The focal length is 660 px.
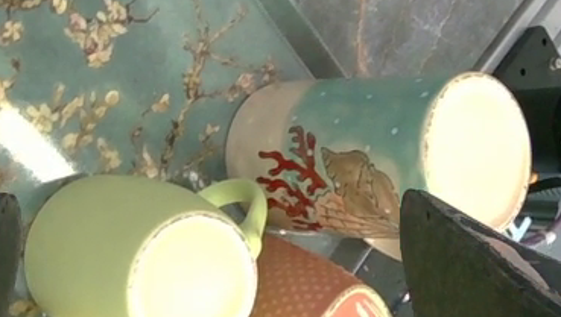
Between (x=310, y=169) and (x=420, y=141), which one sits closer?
(x=420, y=141)

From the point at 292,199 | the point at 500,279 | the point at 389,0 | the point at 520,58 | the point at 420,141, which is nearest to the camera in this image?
the point at 500,279

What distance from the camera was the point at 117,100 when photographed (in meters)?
0.34

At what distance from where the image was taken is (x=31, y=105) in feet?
1.03

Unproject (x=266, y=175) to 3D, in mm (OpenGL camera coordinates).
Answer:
(-8, -9, -351)

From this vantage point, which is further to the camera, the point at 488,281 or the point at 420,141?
the point at 420,141

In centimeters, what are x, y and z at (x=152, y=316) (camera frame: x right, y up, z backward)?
(-4.8, -5.8, -24.3)

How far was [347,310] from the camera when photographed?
0.972ft

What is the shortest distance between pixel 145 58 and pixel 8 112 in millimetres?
80

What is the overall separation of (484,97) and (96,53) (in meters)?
0.19

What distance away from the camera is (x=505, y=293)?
0.10m

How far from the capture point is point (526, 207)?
55.2 cm

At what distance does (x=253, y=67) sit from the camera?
0.39 meters

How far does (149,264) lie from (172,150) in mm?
126

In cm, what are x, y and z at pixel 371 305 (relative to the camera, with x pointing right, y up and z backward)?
(4.0, -6.6, -30.5)

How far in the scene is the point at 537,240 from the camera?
0.56m

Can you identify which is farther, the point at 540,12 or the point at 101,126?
the point at 540,12

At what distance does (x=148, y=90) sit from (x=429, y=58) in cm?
22.9

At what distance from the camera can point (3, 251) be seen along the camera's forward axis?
132 mm

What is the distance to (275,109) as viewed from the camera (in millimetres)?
357

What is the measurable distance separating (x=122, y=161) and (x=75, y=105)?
0.04 meters

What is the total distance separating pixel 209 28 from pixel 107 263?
0.17m

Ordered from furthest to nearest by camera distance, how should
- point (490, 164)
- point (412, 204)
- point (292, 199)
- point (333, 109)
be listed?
point (292, 199), point (333, 109), point (490, 164), point (412, 204)
